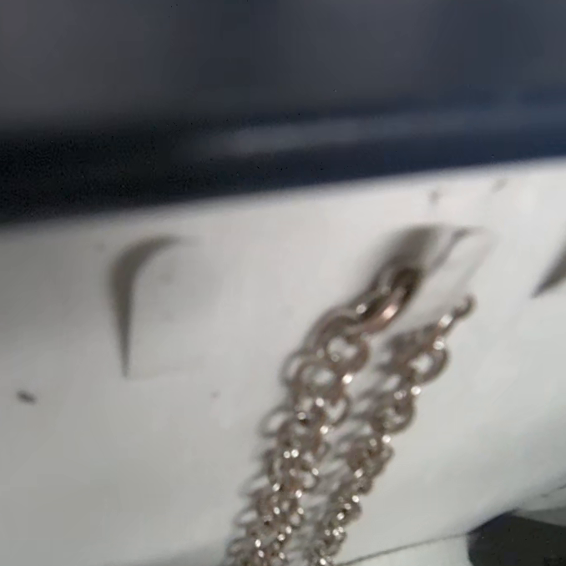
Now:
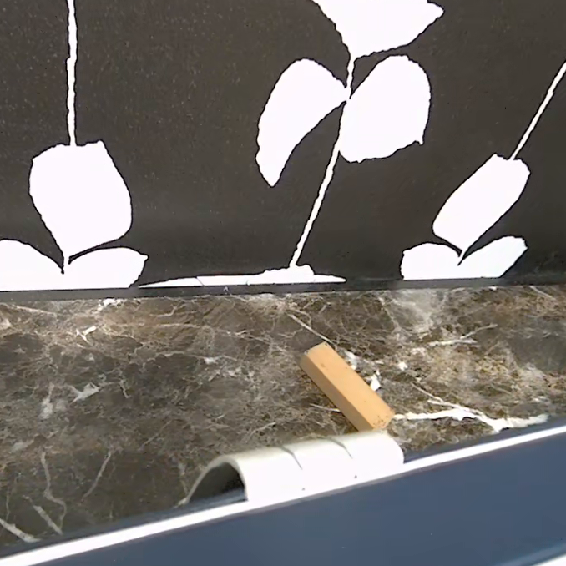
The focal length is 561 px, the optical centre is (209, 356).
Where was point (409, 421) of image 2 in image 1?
hidden
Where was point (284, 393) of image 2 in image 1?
hidden
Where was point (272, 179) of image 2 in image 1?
out of view
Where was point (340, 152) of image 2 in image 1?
out of view
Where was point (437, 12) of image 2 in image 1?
out of view
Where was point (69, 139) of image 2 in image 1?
out of view
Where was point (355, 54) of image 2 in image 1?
out of view
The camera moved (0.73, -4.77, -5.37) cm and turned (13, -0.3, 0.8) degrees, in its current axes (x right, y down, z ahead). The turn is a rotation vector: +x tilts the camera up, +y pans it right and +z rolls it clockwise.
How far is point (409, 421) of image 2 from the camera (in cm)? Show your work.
Same point in image 1: hidden, so can't triangulate
Estimated depth ≈ 41.5 cm
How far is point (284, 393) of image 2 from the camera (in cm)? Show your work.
Same point in image 1: hidden, so can't triangulate
Estimated depth ≈ 41.3 cm
